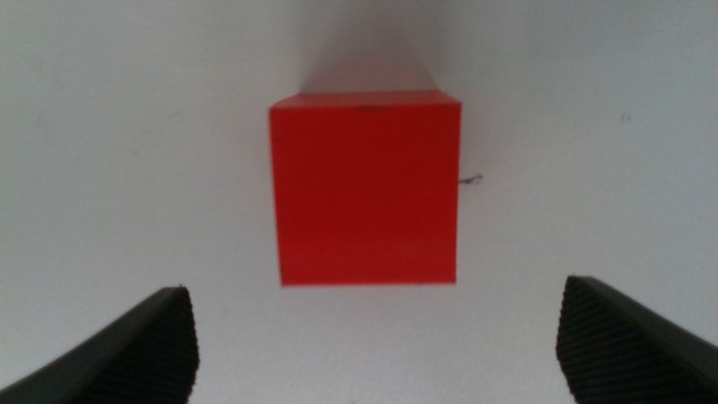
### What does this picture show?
A red block sits on a plain pale surface, with two dark gripper fingers reaching in from the bottom corners.

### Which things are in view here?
A red block, two black gripper fingers and a pale surface with small dark marks.

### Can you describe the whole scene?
The camera looks down at a pale, mostly bare surface with a single red block on it. Two black gripper fingers are visible at the lower left and lower right. A few small dark marks show on the surface, including one just to the right of the block.

### Which is further off, the red cube located at 365,192 or the spot at 709,247?
The more distant is the spot at 709,247.

### What's nearer the camera in this picture, the spot at 350,73 or the spot at 415,164?
the spot at 415,164

### What depth would a depth sensor at the camera report for the spot at 569,251? A rough figure will do.
The spot at 569,251 sits about 7 in away.

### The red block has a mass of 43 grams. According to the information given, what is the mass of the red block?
43 grams

### Please report the distance between the lens and the spot at 696,376. A rough figure will do.
It's about 3 in away.

